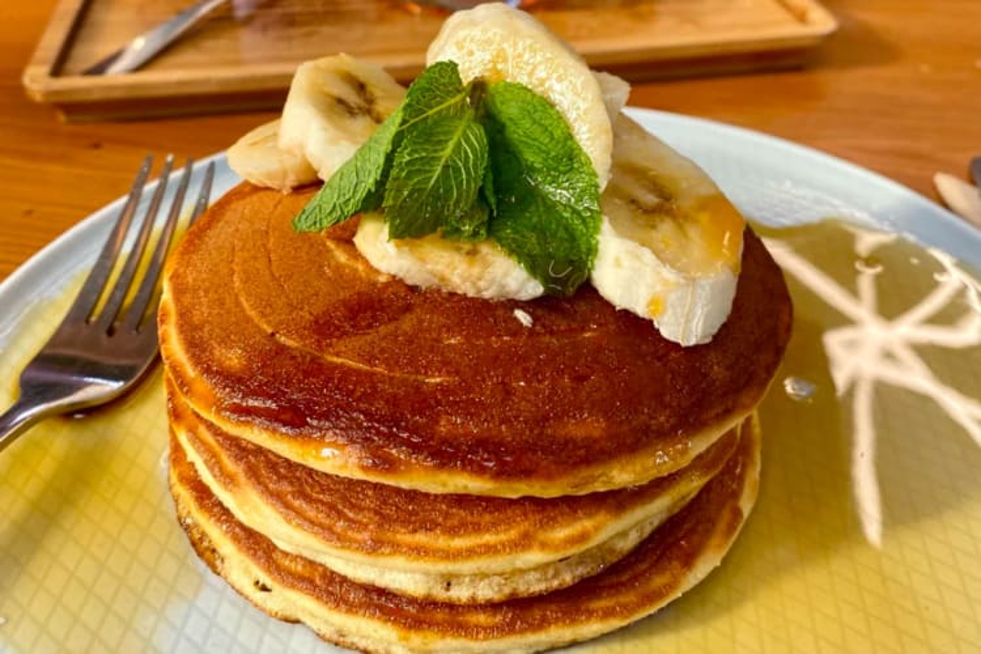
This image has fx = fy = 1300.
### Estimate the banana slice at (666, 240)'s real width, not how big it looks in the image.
0.027 meters

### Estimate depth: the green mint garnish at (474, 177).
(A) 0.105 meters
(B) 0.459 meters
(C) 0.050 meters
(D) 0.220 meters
D

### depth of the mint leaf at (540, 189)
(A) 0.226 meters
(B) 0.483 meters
A

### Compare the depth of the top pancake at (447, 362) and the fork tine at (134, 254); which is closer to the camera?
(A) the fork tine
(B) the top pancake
B

